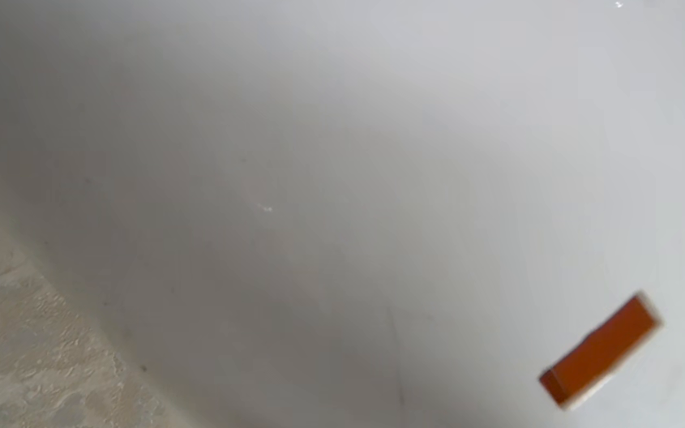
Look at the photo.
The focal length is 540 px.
Calculate the distance from the spot at (238,155) to the spot at (318,19). [centimeters]
=> 2.2
What's the z-distance of the spot at (238,155) from the camera (centimeters)?
=> 8.7
Let me check the distance from the spot at (490,16) to the spot at (545,233). [centimeters]
=> 3.2
Let me know the depth of the spot at (520,184). [centimeters]
=> 8.1
